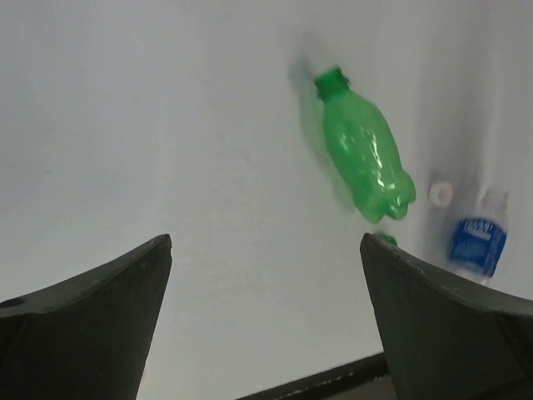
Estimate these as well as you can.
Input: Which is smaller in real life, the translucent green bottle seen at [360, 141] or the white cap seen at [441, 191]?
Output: the white cap
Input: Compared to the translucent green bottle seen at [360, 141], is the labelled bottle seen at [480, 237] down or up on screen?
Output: down
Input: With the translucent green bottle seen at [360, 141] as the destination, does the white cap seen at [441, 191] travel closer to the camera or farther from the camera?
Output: closer
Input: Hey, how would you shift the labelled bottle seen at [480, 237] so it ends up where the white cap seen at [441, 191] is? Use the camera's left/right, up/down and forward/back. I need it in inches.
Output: left: 1.9 inches, up: 2.4 inches, forward: 0.3 inches
